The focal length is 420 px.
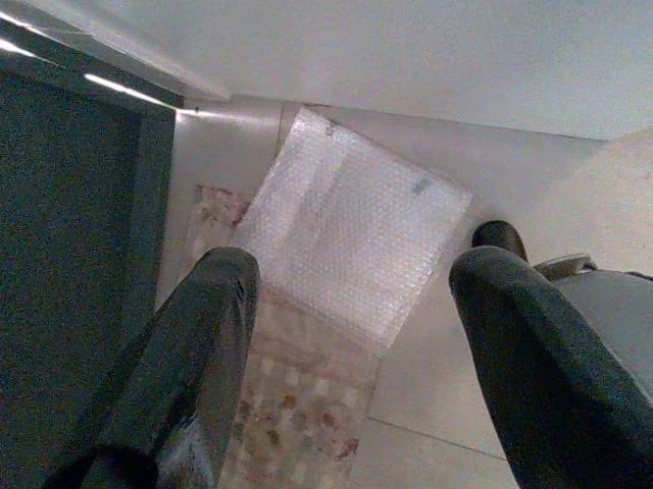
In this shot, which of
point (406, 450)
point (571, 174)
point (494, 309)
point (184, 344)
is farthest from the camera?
point (406, 450)

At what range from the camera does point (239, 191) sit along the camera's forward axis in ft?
2.281

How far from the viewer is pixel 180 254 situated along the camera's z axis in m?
0.741

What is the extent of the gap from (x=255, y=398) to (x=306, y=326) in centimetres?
17.1

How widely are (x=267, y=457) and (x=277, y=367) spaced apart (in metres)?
0.171

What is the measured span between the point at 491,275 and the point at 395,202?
541 millimetres

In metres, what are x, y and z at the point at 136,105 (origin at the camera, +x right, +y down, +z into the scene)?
(-0.291, -0.207, 0.620)

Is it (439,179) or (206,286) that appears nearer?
(206,286)

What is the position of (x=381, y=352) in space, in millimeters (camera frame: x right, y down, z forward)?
(80, 173, 654)

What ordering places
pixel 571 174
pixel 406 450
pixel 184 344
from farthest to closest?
pixel 406 450 → pixel 571 174 → pixel 184 344

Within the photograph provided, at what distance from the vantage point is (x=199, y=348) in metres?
0.062

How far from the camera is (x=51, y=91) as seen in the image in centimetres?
51.9

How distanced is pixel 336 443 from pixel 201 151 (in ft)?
1.793

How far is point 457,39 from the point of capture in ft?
0.982

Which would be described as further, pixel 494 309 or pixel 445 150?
pixel 445 150

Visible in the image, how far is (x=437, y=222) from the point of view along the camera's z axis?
607 millimetres

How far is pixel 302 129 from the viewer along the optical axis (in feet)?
2.148

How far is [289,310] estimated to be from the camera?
2.251 ft

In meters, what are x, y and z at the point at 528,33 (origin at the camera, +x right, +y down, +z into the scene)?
(0.128, -0.137, 0.268)

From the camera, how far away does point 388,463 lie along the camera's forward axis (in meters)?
0.678

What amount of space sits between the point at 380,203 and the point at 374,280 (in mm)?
118

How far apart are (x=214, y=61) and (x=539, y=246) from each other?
0.494 metres
